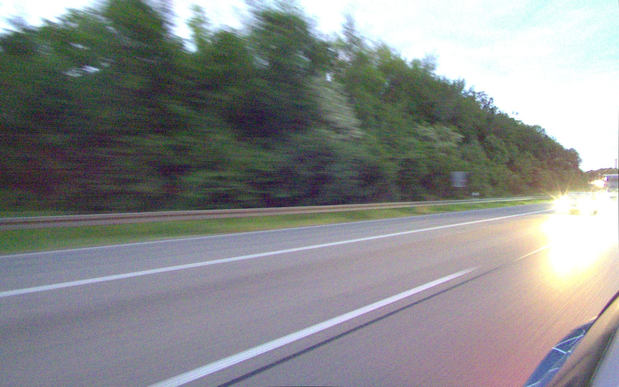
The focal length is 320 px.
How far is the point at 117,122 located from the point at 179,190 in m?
6.65

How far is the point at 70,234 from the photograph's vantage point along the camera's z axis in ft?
29.5

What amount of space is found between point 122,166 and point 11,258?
1699cm

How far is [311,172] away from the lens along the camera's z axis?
24.2 meters

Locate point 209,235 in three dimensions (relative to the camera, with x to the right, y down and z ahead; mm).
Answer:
(-3179, 1472, 10594)

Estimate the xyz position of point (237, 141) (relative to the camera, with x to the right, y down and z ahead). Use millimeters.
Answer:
(-5094, -3499, 23942)

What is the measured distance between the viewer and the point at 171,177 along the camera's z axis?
27464mm

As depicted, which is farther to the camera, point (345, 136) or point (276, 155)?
point (345, 136)

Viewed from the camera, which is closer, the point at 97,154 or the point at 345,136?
the point at 97,154

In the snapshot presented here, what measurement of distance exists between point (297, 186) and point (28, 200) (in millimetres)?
23289

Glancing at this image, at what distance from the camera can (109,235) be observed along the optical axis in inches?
377

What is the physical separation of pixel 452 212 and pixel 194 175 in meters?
17.8

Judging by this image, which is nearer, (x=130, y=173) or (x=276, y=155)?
(x=130, y=173)

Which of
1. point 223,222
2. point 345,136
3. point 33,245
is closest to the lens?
point 33,245

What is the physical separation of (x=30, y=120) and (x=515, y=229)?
34.6 metres

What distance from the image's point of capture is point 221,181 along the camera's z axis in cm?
2264

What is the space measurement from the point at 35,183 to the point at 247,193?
783 inches

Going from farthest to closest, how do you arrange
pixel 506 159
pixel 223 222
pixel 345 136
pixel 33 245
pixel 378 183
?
pixel 506 159 → pixel 378 183 → pixel 345 136 → pixel 223 222 → pixel 33 245

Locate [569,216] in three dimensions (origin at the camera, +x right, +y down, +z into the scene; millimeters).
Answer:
(15347, 1474, 18589)

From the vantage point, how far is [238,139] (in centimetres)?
2827

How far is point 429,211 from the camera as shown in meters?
21.3

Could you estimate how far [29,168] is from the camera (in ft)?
88.8

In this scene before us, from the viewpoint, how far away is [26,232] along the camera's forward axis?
875 centimetres
